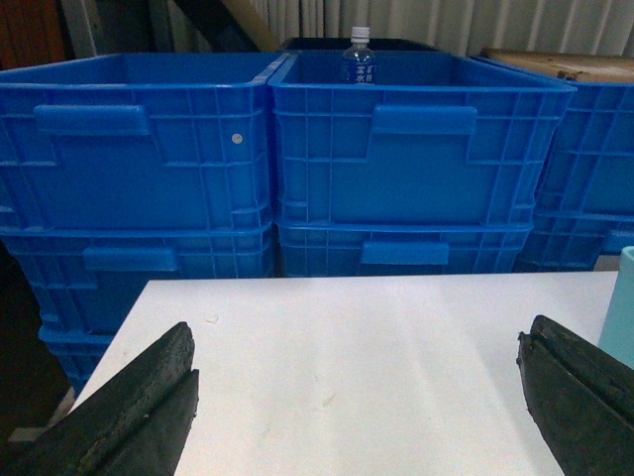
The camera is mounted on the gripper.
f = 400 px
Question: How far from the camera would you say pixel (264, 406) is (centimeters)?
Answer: Roughly 32.3 centimeters.

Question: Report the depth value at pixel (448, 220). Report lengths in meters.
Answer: Close to 0.481 meters.

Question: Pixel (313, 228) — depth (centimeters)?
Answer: Estimated at 47.4 centimeters.

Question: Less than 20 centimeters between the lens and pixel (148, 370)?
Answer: yes

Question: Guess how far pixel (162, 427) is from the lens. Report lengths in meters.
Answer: The depth is 0.084 meters.

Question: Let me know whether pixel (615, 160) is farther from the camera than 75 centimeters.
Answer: no

